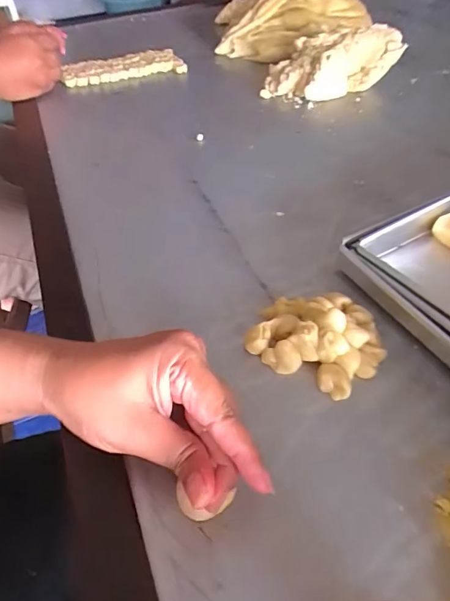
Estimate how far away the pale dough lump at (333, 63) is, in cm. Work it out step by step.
Opposite edges: (265, 77), (404, 53)
Actual span ≈ 21.5 cm
Span in pixels = sqrt((404 - 265)^2 + (77 - 53)^2) = 141 px
Focal length ≈ 420 px
Depth = focal length * actual span / span in pixels = 420 * 21.5 / 141 = 64.0 cm
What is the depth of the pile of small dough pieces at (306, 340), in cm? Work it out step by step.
Opposite edges: (266, 308), (373, 377)
Actual span ≈ 10.0 cm
Span in pixels = sqrt((373 - 266)^2 + (377 - 308)^2) = 127 px
Depth = focal length * actual span / span in pixels = 420 * 10.0 / 127 = 33.1 cm
